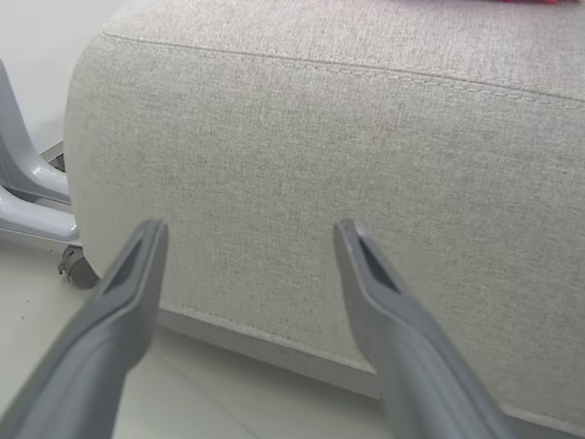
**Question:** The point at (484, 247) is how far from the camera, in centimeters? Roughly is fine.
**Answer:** around 25 cm

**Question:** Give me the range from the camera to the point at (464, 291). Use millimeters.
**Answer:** around 271 mm

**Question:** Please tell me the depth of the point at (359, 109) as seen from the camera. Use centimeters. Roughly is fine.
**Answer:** around 24 cm

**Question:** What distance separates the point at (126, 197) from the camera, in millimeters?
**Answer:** around 315 mm

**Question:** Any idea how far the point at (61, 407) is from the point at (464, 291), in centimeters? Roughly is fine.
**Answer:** around 25 cm

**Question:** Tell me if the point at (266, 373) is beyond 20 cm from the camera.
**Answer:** yes

